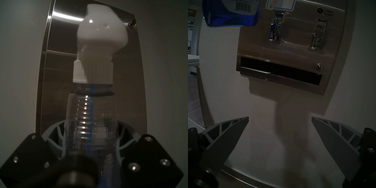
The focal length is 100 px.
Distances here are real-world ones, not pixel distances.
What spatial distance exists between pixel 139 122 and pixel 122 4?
0.53 metres

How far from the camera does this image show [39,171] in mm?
50

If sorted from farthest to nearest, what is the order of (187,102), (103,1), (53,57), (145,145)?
(187,102), (103,1), (53,57), (145,145)

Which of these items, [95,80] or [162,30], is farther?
[162,30]

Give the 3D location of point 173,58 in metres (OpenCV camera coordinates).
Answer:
(0.426, -0.188, 0.501)

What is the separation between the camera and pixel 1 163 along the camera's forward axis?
0.704ft

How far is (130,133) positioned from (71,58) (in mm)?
230

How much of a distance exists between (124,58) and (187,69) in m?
0.41

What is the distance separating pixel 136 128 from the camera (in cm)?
30.3

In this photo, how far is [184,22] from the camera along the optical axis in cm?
45.6

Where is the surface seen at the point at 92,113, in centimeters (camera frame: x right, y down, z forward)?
(-0.1, 1.6, 8.6)

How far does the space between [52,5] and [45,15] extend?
56mm

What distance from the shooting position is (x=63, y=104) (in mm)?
242

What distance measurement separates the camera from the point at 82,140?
8.4 cm

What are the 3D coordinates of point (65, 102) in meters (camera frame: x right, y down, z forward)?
(-0.067, 0.021, 0.244)

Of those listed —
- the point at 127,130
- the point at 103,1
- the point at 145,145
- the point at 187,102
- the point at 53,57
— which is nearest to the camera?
the point at 145,145

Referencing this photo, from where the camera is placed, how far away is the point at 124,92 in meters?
0.30

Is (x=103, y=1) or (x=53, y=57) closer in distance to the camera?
(x=53, y=57)

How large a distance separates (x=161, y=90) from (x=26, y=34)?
558 mm

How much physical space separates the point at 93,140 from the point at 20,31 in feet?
1.21

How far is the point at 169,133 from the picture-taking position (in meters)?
0.43

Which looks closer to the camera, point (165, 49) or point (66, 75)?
point (66, 75)

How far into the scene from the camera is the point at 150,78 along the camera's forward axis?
427 mm
